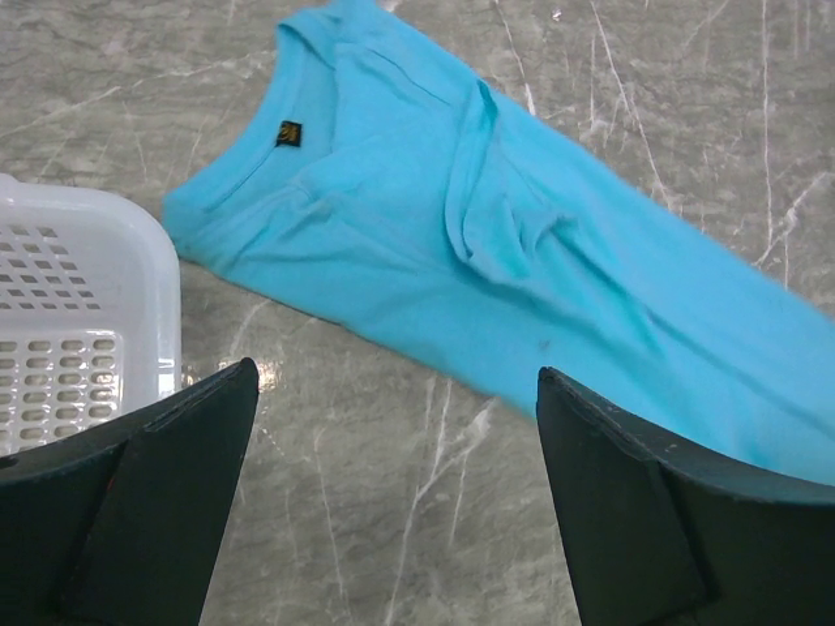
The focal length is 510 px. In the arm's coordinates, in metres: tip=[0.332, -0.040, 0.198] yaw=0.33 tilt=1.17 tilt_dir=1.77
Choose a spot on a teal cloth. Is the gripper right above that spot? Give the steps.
Teal cloth: at (433, 222)
Spot straight below the gripper: (321, 420)
Offset right in the picture ≈ 0.070 m
Offset up in the picture ≈ 0.140 m
Picture right, in the arm's axes = (cos(yaw), sin(yaw)) = (cos(0.33), sin(0.33)) = (0.946, 0.324)
Picture up, in the arm's axes = (-sin(yaw), cos(yaw)) = (-0.324, 0.946)
Move = offset right × picture right + offset up × picture up = 0.070 × (0.946, 0.324) + 0.140 × (-0.324, 0.946) = (0.021, 0.155) m
New position = tip + move = (0.332, -0.040) + (0.021, 0.155) = (0.353, 0.115) m
Distance to move = √(0.021² + 0.155²) = 0.156 m
Lined up (within 0.02 m)? 0.156 ≥ 0.02, so no
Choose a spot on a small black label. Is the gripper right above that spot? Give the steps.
Small black label: at (291, 129)
Spot straight below the gripper: (321, 420)
Offset right in the picture ≈ -0.033 m
Offset up in the picture ≈ 0.195 m
Picture right, in the arm's axes = (cos(yaw), sin(yaw)) = (cos(0.33), sin(0.33)) = (0.946, 0.324)
Picture up, in the arm's axes = (-sin(yaw), cos(yaw)) = (-0.324, 0.946)
Move = offset right × picture right + offset up × picture up = -0.033 × (0.946, 0.324) + 0.195 × (-0.324, 0.946) = (-0.094, 0.174) m
New position = tip + move = (0.332, -0.040) + (-0.094, 0.174) = (0.238, 0.134) m
Distance to move = √((-0.094)² + 0.174²) = 0.198 m
Lined up (within 0.02 m)? 0.198 ≥ 0.02, so no
